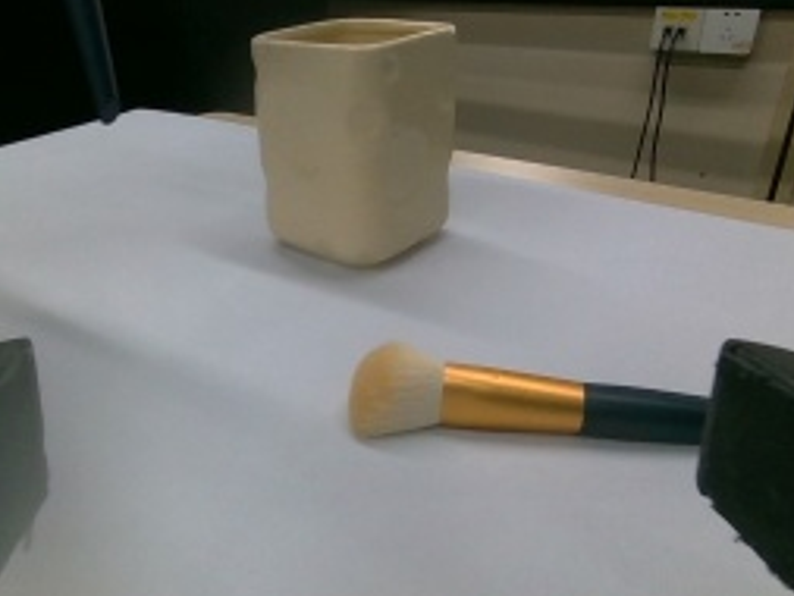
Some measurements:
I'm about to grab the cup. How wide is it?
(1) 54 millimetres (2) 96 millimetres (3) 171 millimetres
(2)
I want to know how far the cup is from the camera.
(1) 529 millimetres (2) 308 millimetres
(2)
